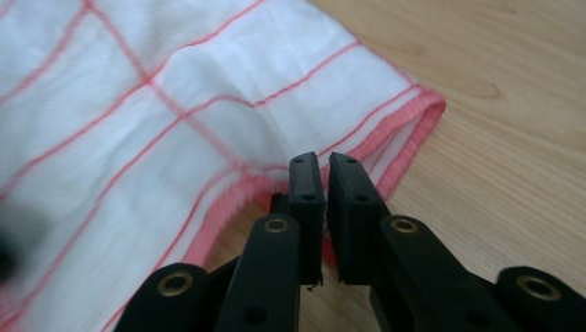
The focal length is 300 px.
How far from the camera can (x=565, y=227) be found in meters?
0.114

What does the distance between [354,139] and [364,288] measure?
58 millimetres

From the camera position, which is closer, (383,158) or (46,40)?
(383,158)

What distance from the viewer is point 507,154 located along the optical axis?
0.127 meters

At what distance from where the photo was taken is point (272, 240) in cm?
6.6

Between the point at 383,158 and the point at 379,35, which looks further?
the point at 379,35

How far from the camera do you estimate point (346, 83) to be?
0.464 ft

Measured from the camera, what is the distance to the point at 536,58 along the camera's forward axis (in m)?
0.152

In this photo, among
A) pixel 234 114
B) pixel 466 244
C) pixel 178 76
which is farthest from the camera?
pixel 178 76

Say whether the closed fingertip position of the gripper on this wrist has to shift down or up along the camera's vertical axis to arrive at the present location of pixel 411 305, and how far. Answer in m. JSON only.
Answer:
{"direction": "down", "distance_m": 0.017}

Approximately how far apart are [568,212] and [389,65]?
93 millimetres

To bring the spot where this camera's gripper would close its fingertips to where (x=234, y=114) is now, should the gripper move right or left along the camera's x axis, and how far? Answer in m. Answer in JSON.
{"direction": "left", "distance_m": 0.035}

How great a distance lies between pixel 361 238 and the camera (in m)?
0.075

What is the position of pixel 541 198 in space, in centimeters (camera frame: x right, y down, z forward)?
(9.9, 1.3, 11.9)

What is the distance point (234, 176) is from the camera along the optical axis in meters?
0.121

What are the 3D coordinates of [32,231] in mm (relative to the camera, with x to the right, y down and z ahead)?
(-92, 23, 106)

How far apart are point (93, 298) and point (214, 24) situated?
147 millimetres

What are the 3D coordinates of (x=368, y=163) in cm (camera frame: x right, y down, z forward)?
(2.8, -0.1, 11.1)

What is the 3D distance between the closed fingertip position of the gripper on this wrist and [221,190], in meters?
0.037

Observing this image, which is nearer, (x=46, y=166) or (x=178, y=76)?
(x=46, y=166)

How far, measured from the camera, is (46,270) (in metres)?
0.098

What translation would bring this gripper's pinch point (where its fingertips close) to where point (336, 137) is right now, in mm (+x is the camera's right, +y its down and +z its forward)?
(10, -21, 17)

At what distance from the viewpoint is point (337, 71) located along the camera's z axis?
0.478ft

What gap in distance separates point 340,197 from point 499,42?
0.467ft

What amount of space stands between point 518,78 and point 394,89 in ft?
0.229

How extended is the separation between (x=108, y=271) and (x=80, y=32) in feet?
0.473

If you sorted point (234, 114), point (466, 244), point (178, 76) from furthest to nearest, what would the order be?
point (178, 76)
point (234, 114)
point (466, 244)
